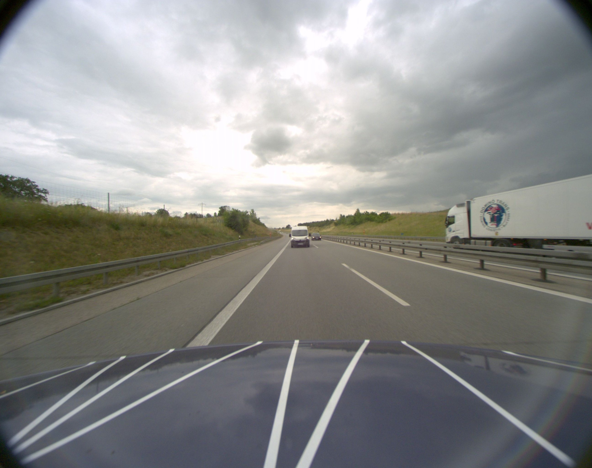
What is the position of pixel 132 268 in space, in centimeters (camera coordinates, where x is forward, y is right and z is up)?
(743, -588, -115)

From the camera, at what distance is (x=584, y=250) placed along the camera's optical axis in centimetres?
946

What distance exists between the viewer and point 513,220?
1247 cm

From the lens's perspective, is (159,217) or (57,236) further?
(159,217)

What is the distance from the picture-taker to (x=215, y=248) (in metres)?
16.5

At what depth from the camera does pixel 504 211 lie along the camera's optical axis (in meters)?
13.0

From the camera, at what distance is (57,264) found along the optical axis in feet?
21.9

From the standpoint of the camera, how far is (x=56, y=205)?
9027 millimetres

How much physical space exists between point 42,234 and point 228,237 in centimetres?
1987

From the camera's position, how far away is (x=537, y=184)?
11230mm

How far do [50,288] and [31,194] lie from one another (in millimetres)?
6383

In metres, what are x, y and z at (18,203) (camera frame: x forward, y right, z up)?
(7.97, -10.68, 1.27)

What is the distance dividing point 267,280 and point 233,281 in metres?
1.25

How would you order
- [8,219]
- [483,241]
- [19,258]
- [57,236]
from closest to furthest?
[19,258] < [8,219] < [57,236] < [483,241]

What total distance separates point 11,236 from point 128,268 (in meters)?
3.38

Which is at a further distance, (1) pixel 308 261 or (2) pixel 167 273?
(1) pixel 308 261

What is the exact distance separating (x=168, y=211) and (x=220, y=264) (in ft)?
25.2

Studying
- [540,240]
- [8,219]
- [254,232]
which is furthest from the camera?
[254,232]

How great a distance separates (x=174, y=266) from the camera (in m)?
10.3

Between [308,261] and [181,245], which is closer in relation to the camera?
[308,261]

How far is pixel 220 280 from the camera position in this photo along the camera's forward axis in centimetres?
774

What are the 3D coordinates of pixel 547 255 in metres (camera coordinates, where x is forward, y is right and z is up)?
(5.92, 7.14, -0.56)

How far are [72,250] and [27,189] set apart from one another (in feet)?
11.3
